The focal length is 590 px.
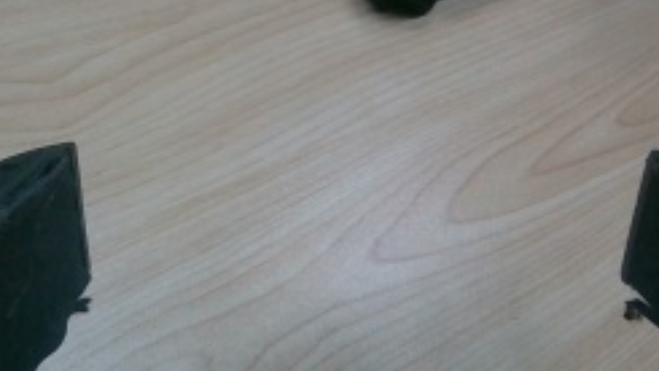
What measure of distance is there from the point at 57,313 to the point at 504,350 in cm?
11.3

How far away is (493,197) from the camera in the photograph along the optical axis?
0.619 feet

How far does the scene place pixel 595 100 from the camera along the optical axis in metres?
0.229

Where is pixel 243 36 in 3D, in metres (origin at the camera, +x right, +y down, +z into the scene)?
(-0.035, -0.060, 0.230)

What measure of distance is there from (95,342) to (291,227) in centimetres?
6.1

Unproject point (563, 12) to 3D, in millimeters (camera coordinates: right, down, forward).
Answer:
(109, -81, 272)

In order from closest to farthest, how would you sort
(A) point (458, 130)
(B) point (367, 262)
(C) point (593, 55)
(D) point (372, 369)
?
1. (D) point (372, 369)
2. (B) point (367, 262)
3. (A) point (458, 130)
4. (C) point (593, 55)

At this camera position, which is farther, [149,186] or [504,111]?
[504,111]

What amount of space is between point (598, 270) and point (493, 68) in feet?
0.310

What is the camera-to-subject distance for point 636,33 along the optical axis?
0.266 meters

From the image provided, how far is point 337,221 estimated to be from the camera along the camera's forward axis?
174mm

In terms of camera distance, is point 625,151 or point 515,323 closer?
point 515,323

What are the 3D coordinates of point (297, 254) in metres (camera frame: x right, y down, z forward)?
(-0.009, 0.019, 0.165)

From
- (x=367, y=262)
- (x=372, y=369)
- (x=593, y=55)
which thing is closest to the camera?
(x=372, y=369)

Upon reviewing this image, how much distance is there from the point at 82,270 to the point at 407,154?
128 mm

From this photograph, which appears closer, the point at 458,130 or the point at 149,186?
the point at 149,186

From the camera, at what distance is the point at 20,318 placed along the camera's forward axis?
73mm

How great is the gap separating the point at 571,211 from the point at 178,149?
0.127m

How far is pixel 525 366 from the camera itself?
15.2 centimetres

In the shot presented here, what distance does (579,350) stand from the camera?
0.157 m

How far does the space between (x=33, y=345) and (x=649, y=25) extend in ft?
0.943

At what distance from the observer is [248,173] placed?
0.600 feet

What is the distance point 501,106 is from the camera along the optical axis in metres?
0.220
